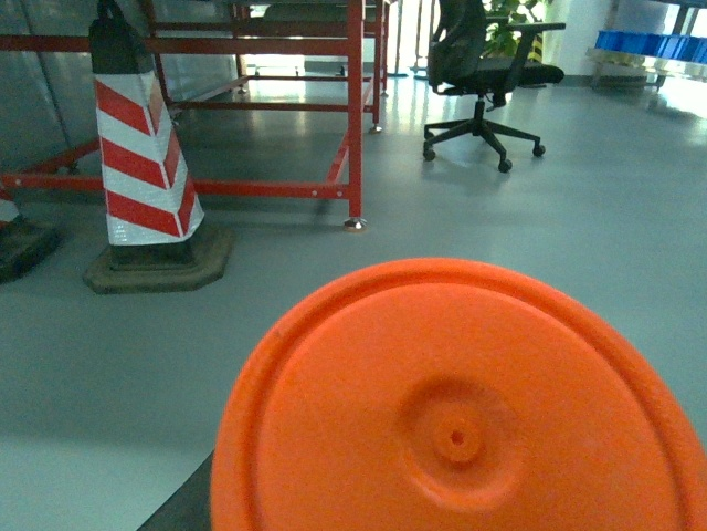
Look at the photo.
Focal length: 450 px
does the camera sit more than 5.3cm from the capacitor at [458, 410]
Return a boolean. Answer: true
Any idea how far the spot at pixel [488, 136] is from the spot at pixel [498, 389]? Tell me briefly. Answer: Roughly 224.4cm in a straight line.
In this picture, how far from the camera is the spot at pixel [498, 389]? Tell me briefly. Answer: About 7.4cm.
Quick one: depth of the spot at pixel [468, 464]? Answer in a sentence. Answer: It's 7.1cm away.
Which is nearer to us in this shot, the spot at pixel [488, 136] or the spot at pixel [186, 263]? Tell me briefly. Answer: the spot at pixel [186, 263]
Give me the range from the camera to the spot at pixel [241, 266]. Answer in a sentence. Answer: Its depth is about 129.4cm.
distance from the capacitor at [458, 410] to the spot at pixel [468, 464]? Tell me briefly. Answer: Approximately 0.8cm.
